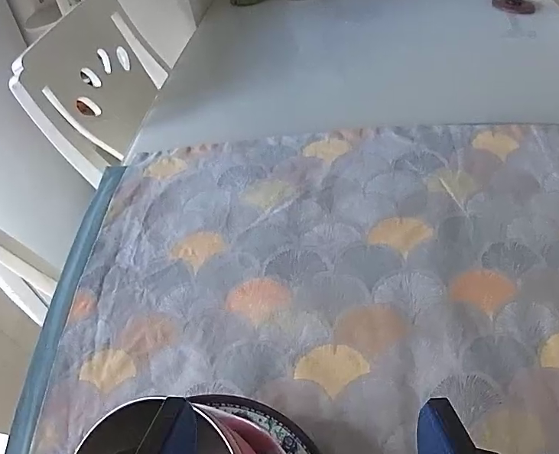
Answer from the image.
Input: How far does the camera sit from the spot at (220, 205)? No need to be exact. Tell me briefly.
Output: 19 in or so.
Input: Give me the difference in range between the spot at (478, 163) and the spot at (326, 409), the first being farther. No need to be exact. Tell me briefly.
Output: Depth difference is 6 in.
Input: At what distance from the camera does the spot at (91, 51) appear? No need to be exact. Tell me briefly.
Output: I'd estimate 29 in.
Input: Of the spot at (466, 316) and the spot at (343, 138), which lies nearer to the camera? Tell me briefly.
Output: The spot at (466, 316) is closer to the camera.
